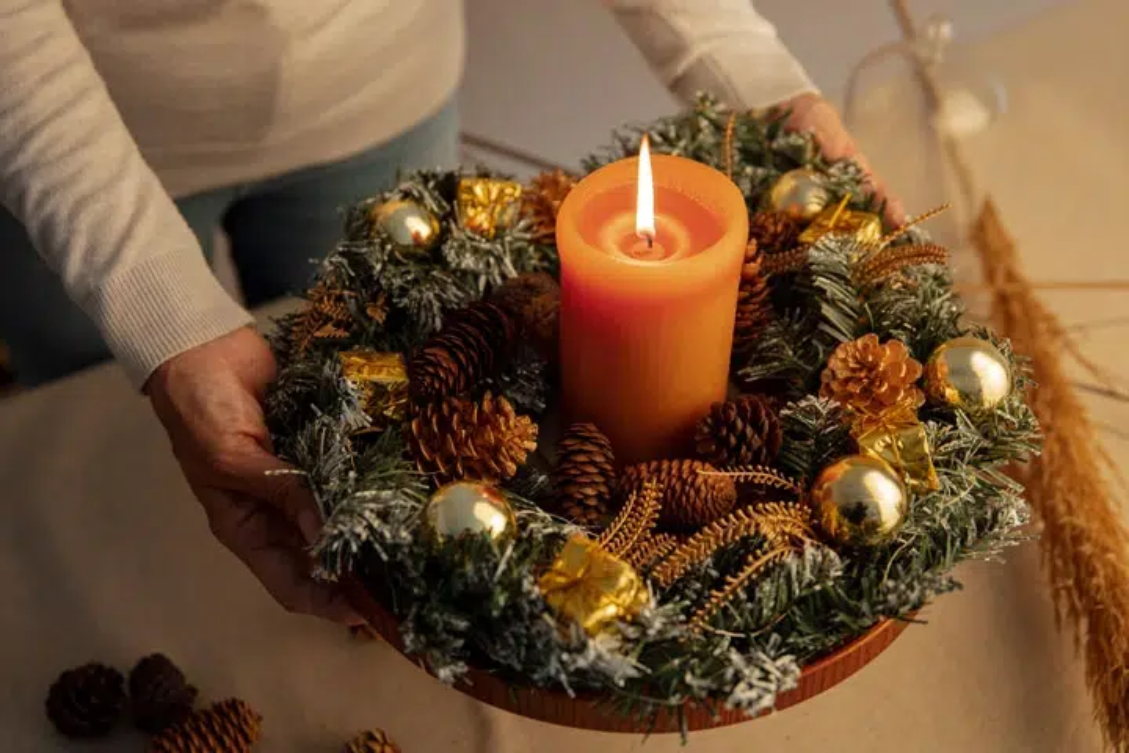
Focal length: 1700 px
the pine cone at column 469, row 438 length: 0.054 m.
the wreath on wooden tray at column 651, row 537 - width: 0.316 m.
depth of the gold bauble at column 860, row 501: 0.664 m.
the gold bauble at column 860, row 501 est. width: 0.039 m.
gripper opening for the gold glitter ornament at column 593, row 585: 0.039 m.
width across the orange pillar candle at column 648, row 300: 0.072 m.
